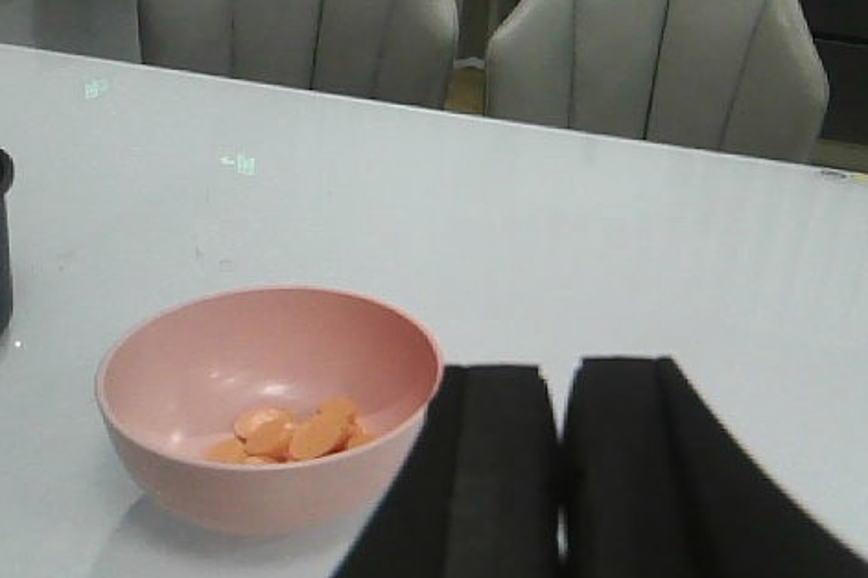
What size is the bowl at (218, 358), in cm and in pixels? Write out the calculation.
Actual size ~ 12.9 cm
Edges: (120, 457), (440, 351)
Size in the image = sqrt((440 - 120)**2 + (457 - 351)**2) = 337 px
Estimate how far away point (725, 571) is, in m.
0.076
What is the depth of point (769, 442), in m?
0.460
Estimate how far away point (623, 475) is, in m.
0.095
